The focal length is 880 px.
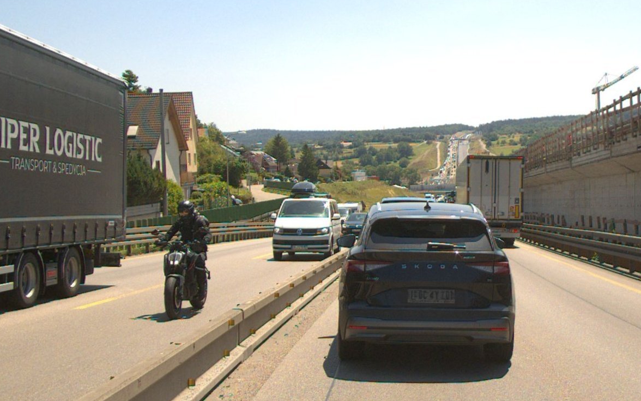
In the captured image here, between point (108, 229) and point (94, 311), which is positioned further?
point (108, 229)

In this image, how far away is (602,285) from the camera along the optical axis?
61.8 ft

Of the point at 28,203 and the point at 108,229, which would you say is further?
the point at 108,229

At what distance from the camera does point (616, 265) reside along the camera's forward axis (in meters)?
25.1

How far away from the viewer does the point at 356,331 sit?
817cm

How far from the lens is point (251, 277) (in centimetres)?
2076

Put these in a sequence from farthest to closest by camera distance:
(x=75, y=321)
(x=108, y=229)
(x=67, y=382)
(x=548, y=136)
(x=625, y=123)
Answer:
(x=548, y=136)
(x=625, y=123)
(x=108, y=229)
(x=75, y=321)
(x=67, y=382)

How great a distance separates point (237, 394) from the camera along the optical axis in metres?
7.49

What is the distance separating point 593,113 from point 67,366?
116 ft

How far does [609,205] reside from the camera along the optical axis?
42702mm

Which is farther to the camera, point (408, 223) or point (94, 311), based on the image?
point (94, 311)

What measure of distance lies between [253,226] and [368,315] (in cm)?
4383

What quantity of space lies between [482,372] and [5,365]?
15.7 ft

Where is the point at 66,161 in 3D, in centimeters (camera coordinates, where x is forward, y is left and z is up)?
(1528, 426, 62)

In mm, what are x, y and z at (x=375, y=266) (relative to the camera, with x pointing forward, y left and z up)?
(8276, -522, -593)

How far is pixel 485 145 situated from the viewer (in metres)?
39.3

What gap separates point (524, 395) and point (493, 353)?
153 cm

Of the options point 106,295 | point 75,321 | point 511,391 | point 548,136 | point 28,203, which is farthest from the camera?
point 548,136

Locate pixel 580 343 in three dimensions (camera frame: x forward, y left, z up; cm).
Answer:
(1029, -311, -164)

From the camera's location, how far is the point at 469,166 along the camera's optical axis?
39108mm

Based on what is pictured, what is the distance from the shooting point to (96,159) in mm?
16747

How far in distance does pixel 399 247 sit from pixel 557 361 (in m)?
2.17

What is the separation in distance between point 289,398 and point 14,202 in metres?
7.78
